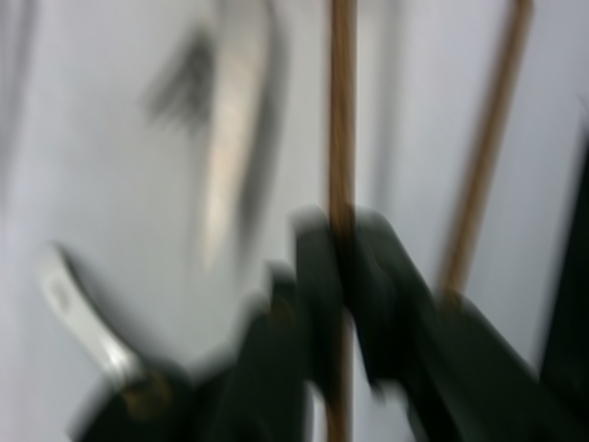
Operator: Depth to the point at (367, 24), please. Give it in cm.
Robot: It's about 15.8 centimeters away.
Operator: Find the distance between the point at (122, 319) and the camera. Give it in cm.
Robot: Looks like 17.0 centimeters.
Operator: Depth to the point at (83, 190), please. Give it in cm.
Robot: 17.1 centimeters, roughly.
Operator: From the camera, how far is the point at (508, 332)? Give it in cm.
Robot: About 15.4 centimeters from the camera.
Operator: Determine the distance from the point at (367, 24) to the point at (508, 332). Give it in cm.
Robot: Around 13.4 centimeters.
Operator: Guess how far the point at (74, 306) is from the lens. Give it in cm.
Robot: 16.1 centimeters from the camera.
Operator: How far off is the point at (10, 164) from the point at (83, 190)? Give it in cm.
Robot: My estimate is 3.5 centimeters.
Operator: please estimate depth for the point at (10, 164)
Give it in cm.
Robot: The point at (10, 164) sits about 17.4 centimeters away.
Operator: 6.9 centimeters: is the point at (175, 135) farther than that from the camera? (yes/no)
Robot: Yes.
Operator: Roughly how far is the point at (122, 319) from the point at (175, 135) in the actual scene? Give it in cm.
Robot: About 8.1 centimeters apart.
